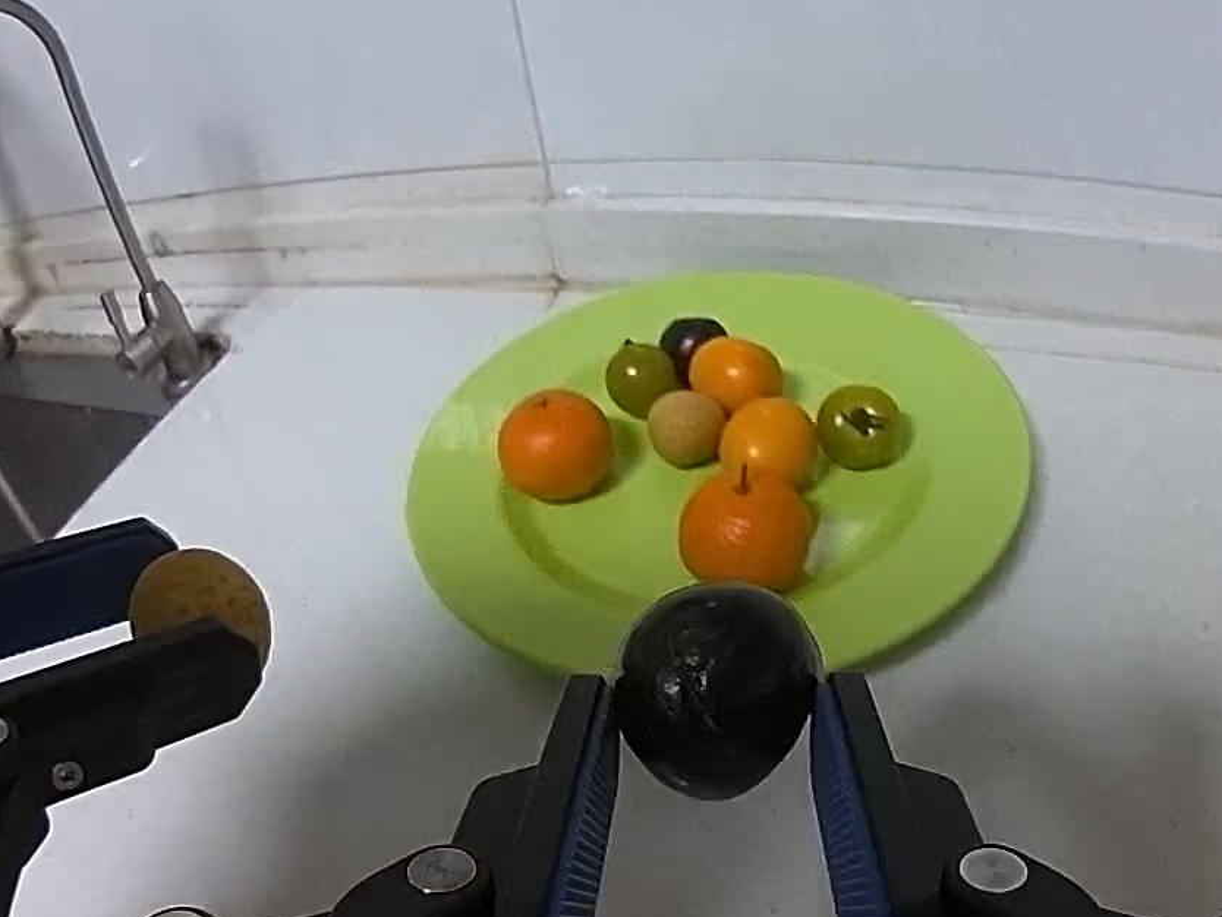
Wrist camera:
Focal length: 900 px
the dark fruit seen at [712, 702] physical width: 3 centimetres
the lime green plate seen at [550, 583] camera range: 28 centimetres
the dark fruit seen at [712, 702] distance from viewpoint: 11 centimetres
